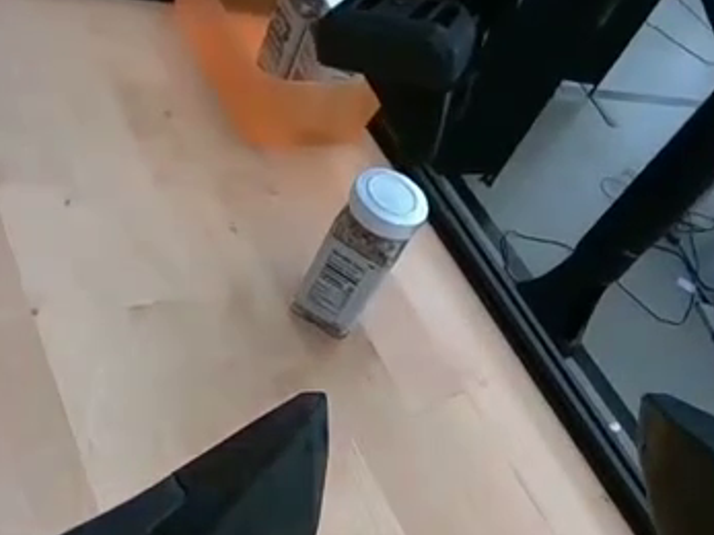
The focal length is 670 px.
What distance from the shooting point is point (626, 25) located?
9.023 feet

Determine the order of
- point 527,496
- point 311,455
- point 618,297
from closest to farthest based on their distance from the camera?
point 311,455, point 527,496, point 618,297

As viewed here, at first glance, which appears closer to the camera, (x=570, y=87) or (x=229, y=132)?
(x=229, y=132)

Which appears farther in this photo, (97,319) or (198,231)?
(198,231)

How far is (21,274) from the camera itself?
14.95 inches

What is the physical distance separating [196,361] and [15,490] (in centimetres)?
11.0

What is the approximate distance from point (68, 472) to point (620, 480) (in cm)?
33.3

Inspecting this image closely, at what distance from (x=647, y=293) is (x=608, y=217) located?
0.704 m

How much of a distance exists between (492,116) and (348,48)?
5.831ft

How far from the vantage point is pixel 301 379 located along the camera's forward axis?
1.324 ft

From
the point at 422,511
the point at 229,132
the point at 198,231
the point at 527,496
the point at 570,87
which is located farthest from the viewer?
the point at 570,87

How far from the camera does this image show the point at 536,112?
202.9 cm

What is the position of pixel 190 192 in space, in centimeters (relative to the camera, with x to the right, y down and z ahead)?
(-11.2, -5.0, 46.9)

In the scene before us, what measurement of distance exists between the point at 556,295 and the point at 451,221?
129.8 centimetres

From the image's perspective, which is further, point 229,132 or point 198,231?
point 229,132

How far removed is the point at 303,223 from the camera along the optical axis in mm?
493

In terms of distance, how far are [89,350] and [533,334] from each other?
299 mm

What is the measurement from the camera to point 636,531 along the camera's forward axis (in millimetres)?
420

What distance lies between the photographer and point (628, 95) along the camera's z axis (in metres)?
3.243

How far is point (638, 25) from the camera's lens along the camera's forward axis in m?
2.808

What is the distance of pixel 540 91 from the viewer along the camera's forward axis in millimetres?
1954

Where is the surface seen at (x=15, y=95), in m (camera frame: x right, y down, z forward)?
(-0.223, -0.112, 0.464)

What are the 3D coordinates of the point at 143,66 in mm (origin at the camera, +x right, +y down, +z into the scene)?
(-162, -153, 535)
